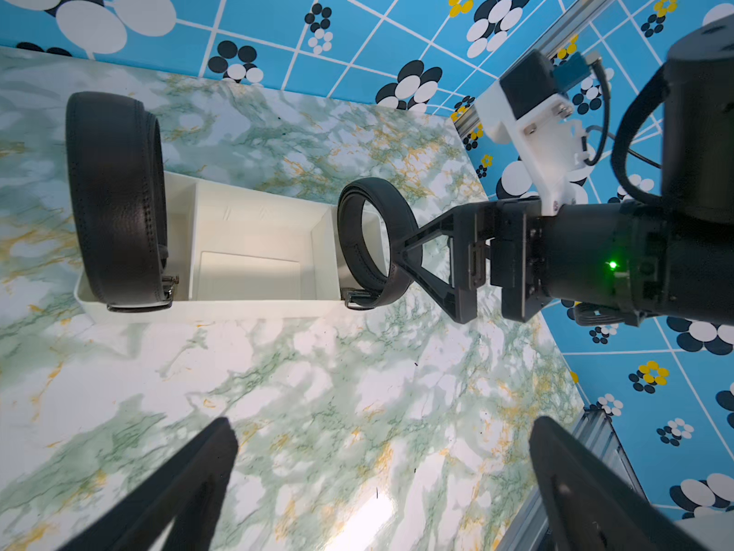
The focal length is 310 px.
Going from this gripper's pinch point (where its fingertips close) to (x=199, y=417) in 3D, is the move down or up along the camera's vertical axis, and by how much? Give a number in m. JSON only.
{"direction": "down", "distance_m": 0.080}

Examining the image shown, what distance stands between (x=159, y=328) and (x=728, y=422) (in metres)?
0.906

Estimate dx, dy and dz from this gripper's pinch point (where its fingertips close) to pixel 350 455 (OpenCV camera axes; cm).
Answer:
(-2.2, 15.0, 27.4)

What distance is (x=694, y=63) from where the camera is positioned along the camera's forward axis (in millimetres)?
104

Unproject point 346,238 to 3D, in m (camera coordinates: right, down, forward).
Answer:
(-0.025, -0.047, 0.397)

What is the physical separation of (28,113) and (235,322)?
0.902 ft

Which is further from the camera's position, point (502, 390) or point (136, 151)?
point (502, 390)

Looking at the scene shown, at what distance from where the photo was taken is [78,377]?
0.270m

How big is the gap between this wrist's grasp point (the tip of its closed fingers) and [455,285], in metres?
0.101

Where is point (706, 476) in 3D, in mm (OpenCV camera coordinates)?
(647, 360, 584)

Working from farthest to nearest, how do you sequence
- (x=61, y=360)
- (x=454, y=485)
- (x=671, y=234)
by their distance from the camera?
(x=454, y=485)
(x=61, y=360)
(x=671, y=234)

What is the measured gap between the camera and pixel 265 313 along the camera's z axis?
34.2 cm

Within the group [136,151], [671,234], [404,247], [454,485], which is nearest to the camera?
[671,234]

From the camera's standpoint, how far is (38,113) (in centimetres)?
31.0

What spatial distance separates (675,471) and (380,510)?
662 millimetres

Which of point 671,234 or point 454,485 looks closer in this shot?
point 671,234

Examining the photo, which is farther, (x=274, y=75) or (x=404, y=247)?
(x=274, y=75)

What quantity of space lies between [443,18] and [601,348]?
27.35 inches

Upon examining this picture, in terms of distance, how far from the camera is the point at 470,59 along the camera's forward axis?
0.601 meters

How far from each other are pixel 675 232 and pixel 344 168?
45.4 centimetres

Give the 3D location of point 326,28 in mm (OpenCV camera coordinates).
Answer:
(-58, -336, 431)

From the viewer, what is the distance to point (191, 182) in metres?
0.302

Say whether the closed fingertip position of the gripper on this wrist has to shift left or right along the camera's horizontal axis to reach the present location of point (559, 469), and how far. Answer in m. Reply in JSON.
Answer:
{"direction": "right", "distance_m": 0.047}

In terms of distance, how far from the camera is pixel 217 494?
9.2cm

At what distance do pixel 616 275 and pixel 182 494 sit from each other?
0.194 m

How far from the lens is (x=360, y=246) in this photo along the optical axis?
0.409m

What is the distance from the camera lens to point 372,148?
1.901ft
